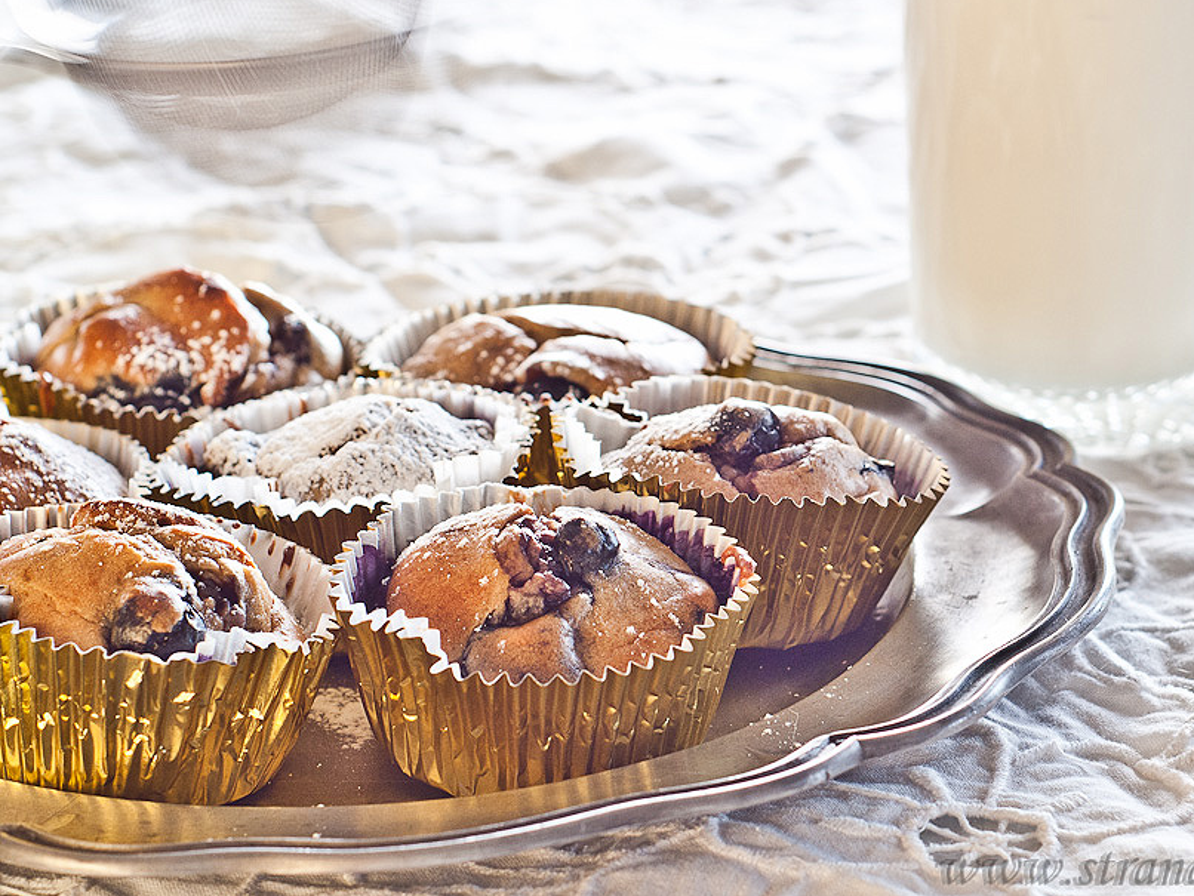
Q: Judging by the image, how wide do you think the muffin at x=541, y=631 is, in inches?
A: 2.6in
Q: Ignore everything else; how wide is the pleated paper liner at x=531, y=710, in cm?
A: 6.0cm
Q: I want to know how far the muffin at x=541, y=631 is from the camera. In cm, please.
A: 40.0cm
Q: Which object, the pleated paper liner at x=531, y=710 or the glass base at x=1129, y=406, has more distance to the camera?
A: The glass base
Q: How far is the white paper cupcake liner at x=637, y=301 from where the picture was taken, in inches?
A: 20.8in
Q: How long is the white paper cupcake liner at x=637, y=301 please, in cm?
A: 8.1cm
